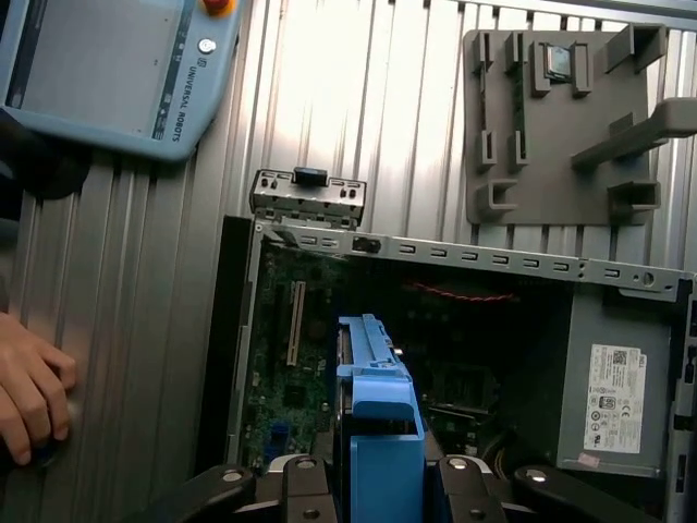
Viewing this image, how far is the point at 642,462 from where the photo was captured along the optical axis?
0.315 meters

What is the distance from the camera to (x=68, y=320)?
1.511ft

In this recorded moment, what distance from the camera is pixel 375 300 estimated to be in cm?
45.3

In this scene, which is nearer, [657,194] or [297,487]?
[297,487]

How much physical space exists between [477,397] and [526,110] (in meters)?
0.303

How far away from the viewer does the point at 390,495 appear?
116mm

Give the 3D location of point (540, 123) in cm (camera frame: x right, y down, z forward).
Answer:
(21.3, -15.9, 47.5)

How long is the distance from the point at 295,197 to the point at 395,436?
0.247 metres

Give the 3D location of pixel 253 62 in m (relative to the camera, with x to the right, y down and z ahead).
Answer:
(-0.105, -0.226, 0.474)

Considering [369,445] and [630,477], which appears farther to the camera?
[630,477]

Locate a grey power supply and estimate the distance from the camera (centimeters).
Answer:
[615,398], 31.6 centimeters

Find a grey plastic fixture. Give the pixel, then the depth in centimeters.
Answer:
(545,131), 47.5 centimeters

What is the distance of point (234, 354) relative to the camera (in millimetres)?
293

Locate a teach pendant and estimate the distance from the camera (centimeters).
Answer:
[109,65], 44.1 centimeters

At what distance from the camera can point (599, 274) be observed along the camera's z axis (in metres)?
0.303

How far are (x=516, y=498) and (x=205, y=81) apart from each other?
455 millimetres

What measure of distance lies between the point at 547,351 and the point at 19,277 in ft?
1.747

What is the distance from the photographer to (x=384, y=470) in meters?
0.117

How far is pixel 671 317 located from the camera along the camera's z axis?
316mm

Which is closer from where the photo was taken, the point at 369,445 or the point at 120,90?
the point at 369,445
